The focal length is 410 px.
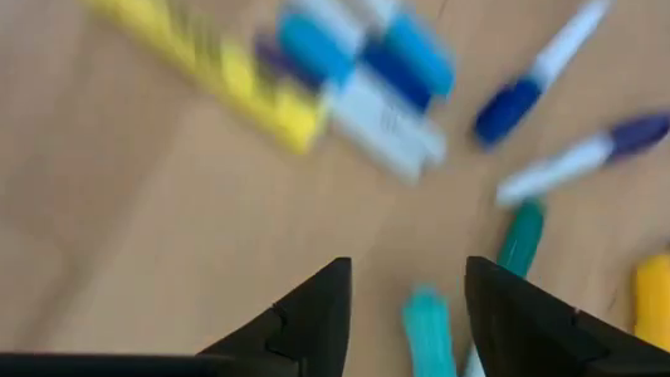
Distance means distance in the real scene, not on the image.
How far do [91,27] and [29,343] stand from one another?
12.5 cm

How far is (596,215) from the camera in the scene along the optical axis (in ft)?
0.565

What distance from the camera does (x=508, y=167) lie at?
0.565ft

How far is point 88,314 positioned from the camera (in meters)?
0.159

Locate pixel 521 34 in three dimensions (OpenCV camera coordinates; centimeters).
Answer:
(8.3, -6.9, 17.8)

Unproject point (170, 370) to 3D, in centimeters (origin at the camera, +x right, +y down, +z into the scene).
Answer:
(-1.4, 1.6, 3.5)

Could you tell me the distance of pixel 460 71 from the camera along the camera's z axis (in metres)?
0.175

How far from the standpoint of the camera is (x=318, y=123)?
0.166 meters

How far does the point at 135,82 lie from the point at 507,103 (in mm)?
151

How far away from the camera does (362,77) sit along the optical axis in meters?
0.163

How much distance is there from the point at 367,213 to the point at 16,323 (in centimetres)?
14.0

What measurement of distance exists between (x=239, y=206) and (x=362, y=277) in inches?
2.26

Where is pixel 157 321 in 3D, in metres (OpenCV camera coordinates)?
(-0.069, 0.052, 0.160)

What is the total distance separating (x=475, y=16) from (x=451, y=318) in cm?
13.1

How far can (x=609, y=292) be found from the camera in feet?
0.556

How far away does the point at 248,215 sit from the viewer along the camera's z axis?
0.544ft

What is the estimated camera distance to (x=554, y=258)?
170 millimetres

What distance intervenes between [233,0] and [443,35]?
3.53 inches
